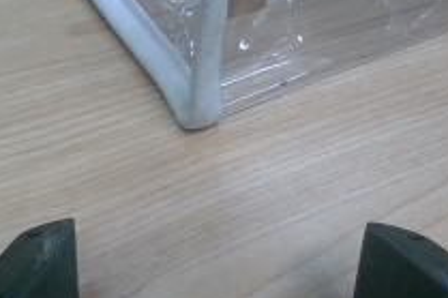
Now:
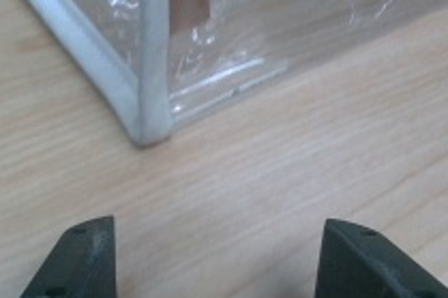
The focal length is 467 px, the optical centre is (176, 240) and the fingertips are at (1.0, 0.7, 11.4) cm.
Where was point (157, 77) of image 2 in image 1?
[212, 60]
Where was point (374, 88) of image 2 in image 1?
[423, 88]
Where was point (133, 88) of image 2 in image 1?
[184, 74]
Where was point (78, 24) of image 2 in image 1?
[130, 11]
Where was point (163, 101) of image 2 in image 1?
[215, 86]
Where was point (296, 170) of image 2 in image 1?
[343, 162]
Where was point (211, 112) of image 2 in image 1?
[259, 101]
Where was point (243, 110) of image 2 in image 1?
[290, 101]
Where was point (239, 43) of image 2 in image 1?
[289, 37]
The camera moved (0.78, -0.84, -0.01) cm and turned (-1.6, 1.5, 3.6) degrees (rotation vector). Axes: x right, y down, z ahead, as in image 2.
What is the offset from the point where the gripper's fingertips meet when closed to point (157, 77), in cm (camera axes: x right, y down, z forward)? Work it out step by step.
In image 1: (212, 60)
Lens distortion: small
Corrected for the turn = (212, 60) rotated by (1.6, -1.5, -3.6) degrees = (188, 44)
Shift in y = 44 − 77 = -33 px
Pixels from centre = 44 − 240 = -196 px
Depth = (focal length × move down − pixels from centre × move ahead) / shift = (467 × (-0.84) − (-196) × (-0.01)) / (-33) = (-392.28 − 1.96) / (-33) = -394.24 / (-33) = 11.9 cm
Right of the camera = (x − centre x) × depth / focal length = (157 − 176) × 11.9 / 467 = -0.5 cm
Down from the camera = (y − centre y) × depth / focal length = (77 − 240) × 11.9 / 467 = -4.2 cm
From the fingertips = (right, down, depth) − fingertips = (-0.5, -4.2, 11.9) − (1.0, 0.7, 11.4) = (-1.5, -4.9, 0.5) cm
Is that point where the fingertips would close? no
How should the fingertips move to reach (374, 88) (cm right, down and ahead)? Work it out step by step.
In image 1: (423, 88)
Lens distortion: small
Corrected for the turn = (423, 88) rotated by (1.6, -1.5, -3.6) degrees = (400, 61)
Shift in y = 61 − 88 = -27 px
Pixels from centre = 61 − 240 = -179 px
Depth = (focal length × move down − pixels from centre × move ahead) / shift = (467 × (-0.84) − (-179) × (-0.01)) / (-27) = (-392.28 − 1.79) / (-27) = -394.07 / (-27) = 14.6 cm
Right of the camera = (x − centre x) × depth / focal length = (374 − 176) × 14.6 / 467 = 6.2 cm
Down from the camera = (y − centre y) × depth / focal length = (88 − 240) × 14.6 / 467 = -4.8 cm
From the fingertips = (right, down, depth) − fingertips = (6.2, -4.8, 14.6) − (1.0, 0.7, 11.4) = (5.2, -5.5, 3.2) cm
Is that point where the fingertips would close? no
